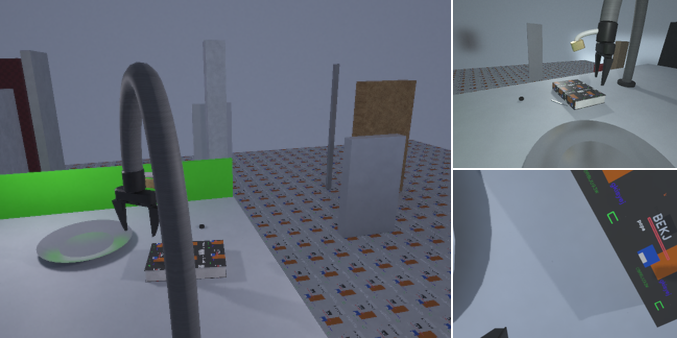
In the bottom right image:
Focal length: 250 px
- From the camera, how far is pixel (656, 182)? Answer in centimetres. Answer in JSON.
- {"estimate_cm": 14.7}
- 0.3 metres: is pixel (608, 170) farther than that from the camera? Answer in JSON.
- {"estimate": false}
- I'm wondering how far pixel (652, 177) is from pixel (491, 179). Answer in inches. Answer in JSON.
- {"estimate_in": 4.5}
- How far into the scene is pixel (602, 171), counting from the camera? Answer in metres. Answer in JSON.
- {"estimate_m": 0.150}
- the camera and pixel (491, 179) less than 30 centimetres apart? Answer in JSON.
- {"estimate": true}
